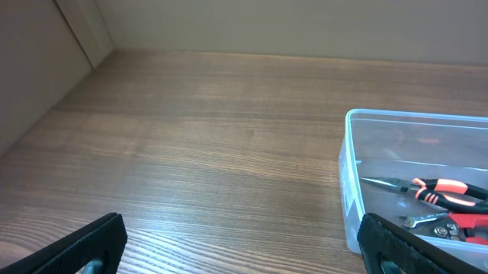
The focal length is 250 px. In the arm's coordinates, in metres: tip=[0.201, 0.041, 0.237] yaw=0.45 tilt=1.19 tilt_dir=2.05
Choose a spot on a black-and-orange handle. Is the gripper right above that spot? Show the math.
Black-and-orange handle: at (438, 185)
Spot straight below the gripper: below the image
Offset right in the image ~ 0.273 m
Offset up in the image ~ 0.154 m
Image right, in the arm's axes = (cos(yaw), sin(yaw)) = (cos(0.45), sin(0.45)) = (0.900, 0.435)
Image up, in the arm's axes = (-sin(yaw), cos(yaw)) = (-0.435, 0.900)
Move = offset right * image right + offset up * image up = 0.273 * (0.900, 0.435) + 0.154 * (-0.435, 0.900) = (0.179, 0.257) m
New position = tip + move = (0.201, 0.041) + (0.179, 0.257) = (0.380, 0.298) m
Length of the move = sqrt(0.179**2 + 0.257**2) = 0.313 m
Lined up (within 0.02 m)? 0.313 >= 0.02, so no
